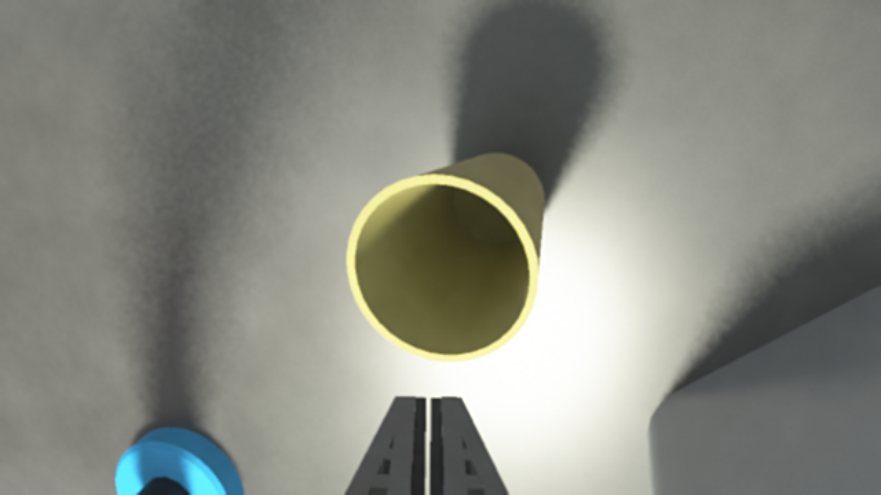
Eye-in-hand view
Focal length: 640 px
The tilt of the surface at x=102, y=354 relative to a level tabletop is 0°.
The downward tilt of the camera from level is 67°.
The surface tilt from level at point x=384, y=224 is 84°.
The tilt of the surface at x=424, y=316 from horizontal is 84°.
